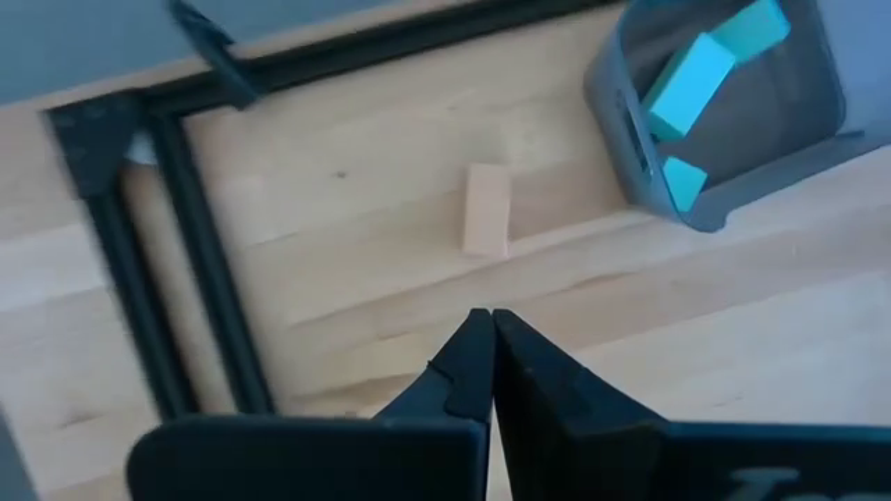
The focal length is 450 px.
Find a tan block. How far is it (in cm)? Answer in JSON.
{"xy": [486, 209], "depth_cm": 33.4}
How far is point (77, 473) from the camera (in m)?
0.34
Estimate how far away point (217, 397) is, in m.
0.34
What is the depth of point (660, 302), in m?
0.35
